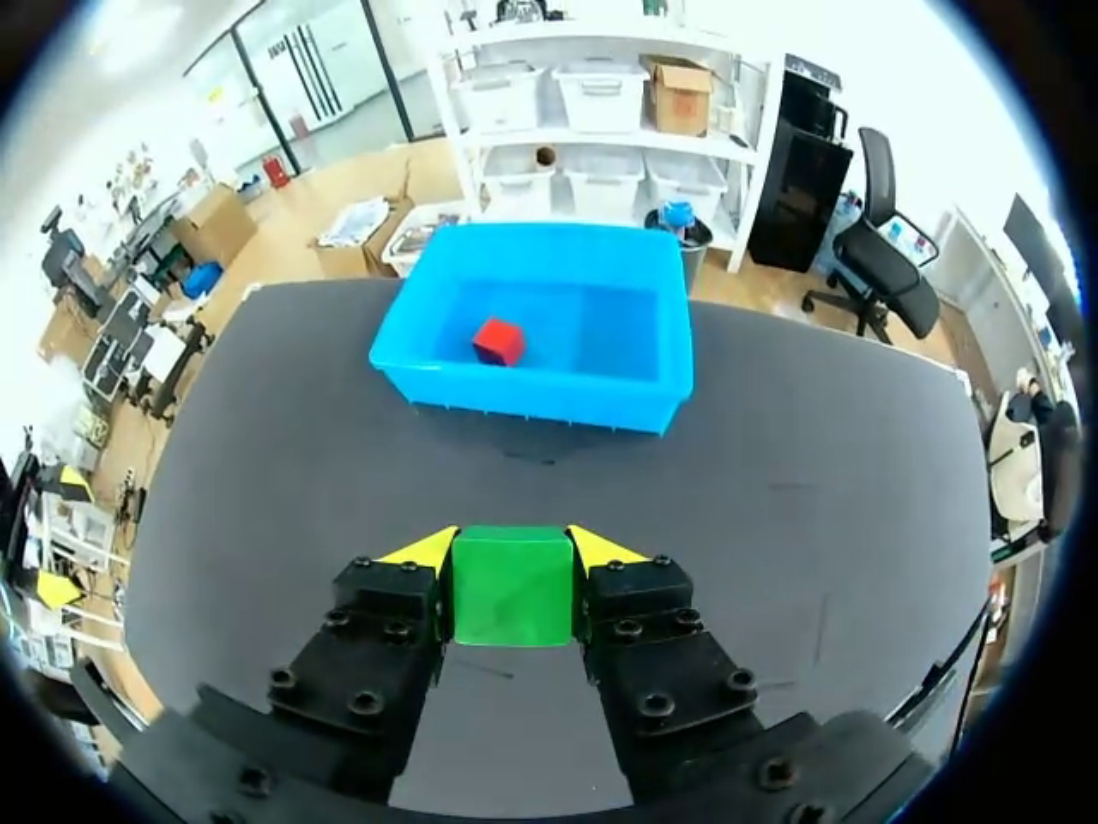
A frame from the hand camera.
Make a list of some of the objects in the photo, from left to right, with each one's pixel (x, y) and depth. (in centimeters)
- cardboard box: [366, 260], 133.8 cm
- white storage bin: [405, 246], 138.1 cm
- red cube: [498, 342], 28.8 cm
- white storage bin: [515, 182], 121.0 cm
- blue plastic bin: [603, 311], 32.6 cm
- white storage bin: [604, 182], 114.0 cm
- trash can: [678, 218], 107.6 cm
- white storage bin: [695, 179], 111.4 cm

